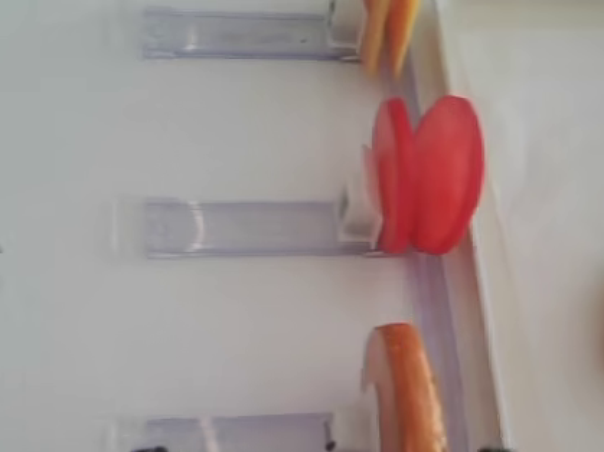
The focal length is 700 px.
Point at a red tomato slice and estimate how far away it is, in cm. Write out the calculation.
Location: (447, 140)
Edges: (447, 251), (449, 97)
Span in the image = √((449 − 447)² + (251 − 97)²) = 154 px
Actual span ≈ 7.9 cm
Distance from the camera = focal length × actual span ÷ span in the image = 700 × 7.9 ÷ 154 = 35.9 cm
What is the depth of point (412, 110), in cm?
44.7
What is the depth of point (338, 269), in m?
0.404
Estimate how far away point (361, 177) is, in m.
0.370
